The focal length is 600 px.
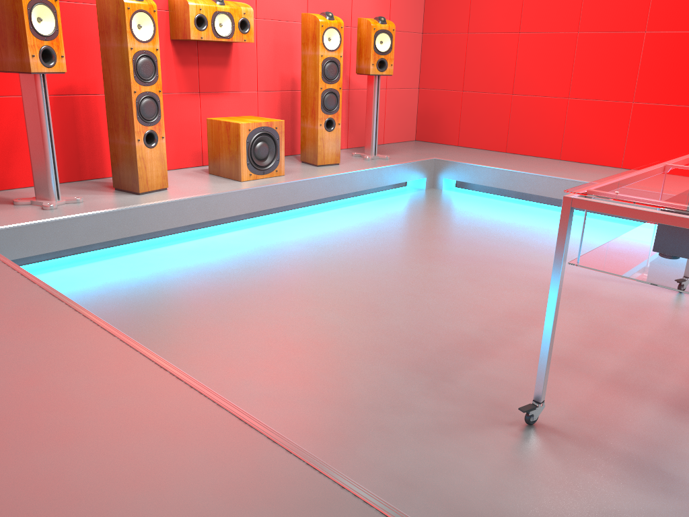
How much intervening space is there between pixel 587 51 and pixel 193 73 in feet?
9.87

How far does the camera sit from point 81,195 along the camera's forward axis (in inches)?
128

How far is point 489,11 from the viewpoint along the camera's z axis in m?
5.14

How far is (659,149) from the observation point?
14.6 ft

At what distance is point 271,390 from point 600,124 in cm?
391

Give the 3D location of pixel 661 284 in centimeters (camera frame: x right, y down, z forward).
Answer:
(79, 6, 150)

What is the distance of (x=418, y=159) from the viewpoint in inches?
189

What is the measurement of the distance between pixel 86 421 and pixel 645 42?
15.0ft

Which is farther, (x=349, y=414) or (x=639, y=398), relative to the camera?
(x=639, y=398)

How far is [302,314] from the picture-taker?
243 centimetres

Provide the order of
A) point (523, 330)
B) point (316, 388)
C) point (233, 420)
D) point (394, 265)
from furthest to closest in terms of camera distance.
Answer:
point (394, 265) → point (523, 330) → point (316, 388) → point (233, 420)

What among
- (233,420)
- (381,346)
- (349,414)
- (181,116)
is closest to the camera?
(233,420)

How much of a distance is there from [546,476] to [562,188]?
3.06 meters

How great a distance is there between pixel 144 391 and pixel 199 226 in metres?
2.31

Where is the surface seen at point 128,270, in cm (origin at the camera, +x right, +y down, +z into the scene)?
(-104, 6, 286)

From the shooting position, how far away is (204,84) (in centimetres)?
406

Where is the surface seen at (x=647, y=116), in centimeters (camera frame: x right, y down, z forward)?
(227, -106, 446)

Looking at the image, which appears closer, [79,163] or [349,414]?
[349,414]

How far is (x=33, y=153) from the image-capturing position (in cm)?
296

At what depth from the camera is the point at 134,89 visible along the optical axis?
3.12m

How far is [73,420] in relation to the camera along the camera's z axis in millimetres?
1262

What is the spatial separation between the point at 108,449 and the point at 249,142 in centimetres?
275

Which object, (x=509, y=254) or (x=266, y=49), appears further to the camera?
(x=266, y=49)
